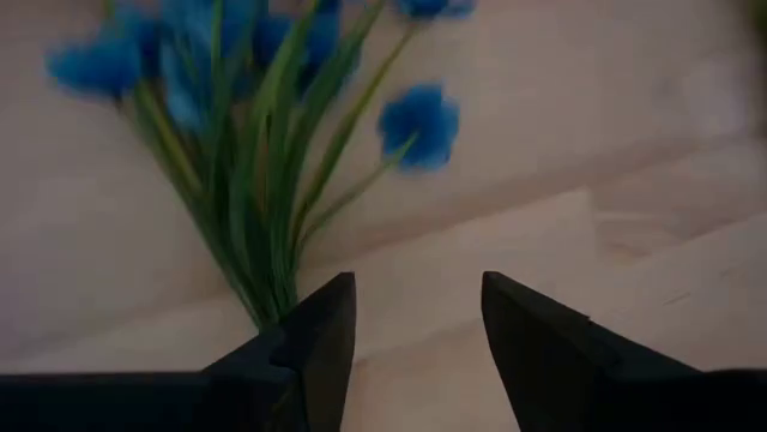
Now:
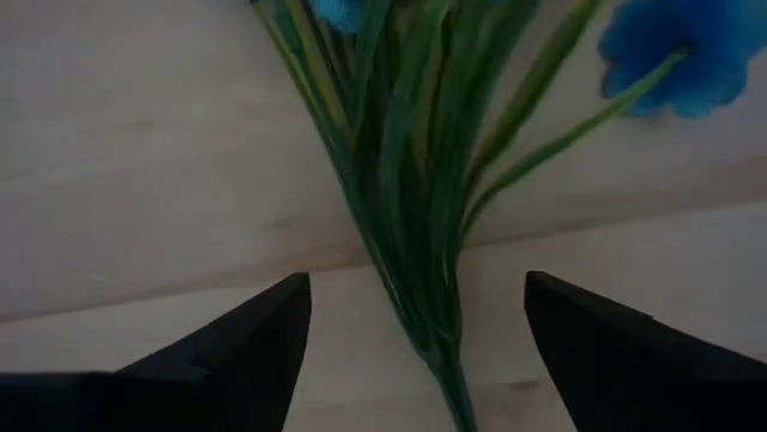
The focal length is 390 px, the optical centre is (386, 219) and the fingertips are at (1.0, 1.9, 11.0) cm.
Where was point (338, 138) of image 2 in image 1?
[198, 203]
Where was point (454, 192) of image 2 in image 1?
[286, 231]
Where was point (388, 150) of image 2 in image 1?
[235, 206]
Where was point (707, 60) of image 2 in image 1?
[431, 137]
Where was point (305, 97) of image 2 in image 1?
[168, 174]
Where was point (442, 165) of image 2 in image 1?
[274, 215]
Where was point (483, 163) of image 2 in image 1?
[304, 212]
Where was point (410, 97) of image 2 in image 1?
[247, 168]
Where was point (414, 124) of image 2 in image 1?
[251, 187]
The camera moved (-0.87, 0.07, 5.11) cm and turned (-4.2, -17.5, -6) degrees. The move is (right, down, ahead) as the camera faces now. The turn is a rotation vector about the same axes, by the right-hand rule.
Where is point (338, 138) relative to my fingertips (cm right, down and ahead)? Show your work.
In image 1: (198, 203)
Lens distortion: small
Corrected for the turn = (198, 203) rotated by (4.2, 17.5, 6) degrees = (332, 165)
Disparity in y = 165 - 138 = 27 px
Pixels from centre = 165 - 219 = -54 px
Depth = (focal length * move down - pixels from centre * move ahead) / disparity = (390 * 0.07 - (-54) * 5.11) / 27 = (27.3 - (-275.94)) / 27 = 303.24 / 27 = 11.2 cm
Right of the camera = (x - centre x) * depth / focal length = (338 - 386) * 11.2 / 390 = -1.4 cm
Down from the camera = (y - centre y) * depth / focal length = (138 - 219) * 11.2 / 390 = -2.3 cm
Offset = (right, down, depth) - fingertips = (-1.4, -2.3, 11.2) - (1.0, 1.9, 11.0) = (-2.4, -4.2, 0.2) cm
Would closing now pinch that exact spot? no
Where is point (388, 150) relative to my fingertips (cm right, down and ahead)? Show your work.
In image 1: (235, 206)
Lens distortion: small
Corrected for the turn = (235, 206) rotated by (4.2, 17.5, 6) degrees = (364, 170)
Disparity in x = 364 - 388 = -24 px
Pixels from centre = 364 - 386 = -22 px
Depth = (focal length * move right - pixels from centre * move ahead) / disparity = (390 * (-0.87) - (-22) * 5.11) / (-24) = (-339.3 - (-112.42)) / (-24) = -226.88 / (-24) = 9.5 cm
Right of the camera = (x - centre x) * depth / focal length = (388 - 386) * 9.5 / 390 = 0.0 cm
Down from the camera = (y - centre y) * depth / focal length = (150 - 219) * 9.5 / 390 = -1.7 cm
Offset = (right, down, depth) - fingertips = (0.0, -1.7, 9.5) - (1.0, 1.9, 11.0) = (-1.0, -3.6, -1.5) cm
Would closing now pinch that exact spot? no
